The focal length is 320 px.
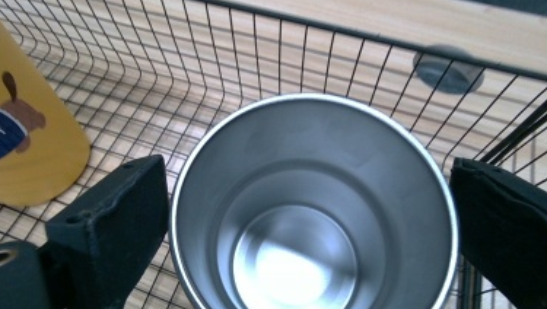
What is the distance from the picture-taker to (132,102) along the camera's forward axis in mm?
216

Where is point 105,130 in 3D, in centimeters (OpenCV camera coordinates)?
(-10.8, -1.5, 20.5)

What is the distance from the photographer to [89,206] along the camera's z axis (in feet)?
0.206

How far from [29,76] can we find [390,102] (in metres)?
0.201

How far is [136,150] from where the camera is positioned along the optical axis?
19.7cm

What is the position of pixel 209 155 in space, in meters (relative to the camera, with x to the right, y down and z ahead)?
(-0.021, 0.000, 0.102)

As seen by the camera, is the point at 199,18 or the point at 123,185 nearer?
the point at 123,185

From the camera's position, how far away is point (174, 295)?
15.6 cm

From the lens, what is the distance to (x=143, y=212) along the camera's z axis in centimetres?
7.7

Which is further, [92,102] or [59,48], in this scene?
[59,48]

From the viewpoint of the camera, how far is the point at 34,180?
162 mm

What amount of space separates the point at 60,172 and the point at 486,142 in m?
0.252

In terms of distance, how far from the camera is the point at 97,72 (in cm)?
23.2

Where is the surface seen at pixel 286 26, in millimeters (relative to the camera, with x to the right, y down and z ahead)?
(10, -101, 252)

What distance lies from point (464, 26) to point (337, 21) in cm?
10.0

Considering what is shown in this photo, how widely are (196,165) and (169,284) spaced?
9.7 cm

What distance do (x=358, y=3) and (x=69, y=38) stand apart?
22.4cm

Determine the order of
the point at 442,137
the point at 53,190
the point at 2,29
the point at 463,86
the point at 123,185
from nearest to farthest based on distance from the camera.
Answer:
the point at 123,185
the point at 2,29
the point at 53,190
the point at 442,137
the point at 463,86

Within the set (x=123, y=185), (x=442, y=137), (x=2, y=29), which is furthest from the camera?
(x=442, y=137)

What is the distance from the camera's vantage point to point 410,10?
10.24 inches

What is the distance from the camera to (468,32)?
246 mm

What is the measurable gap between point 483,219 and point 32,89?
0.592 ft

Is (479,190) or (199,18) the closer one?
(479,190)
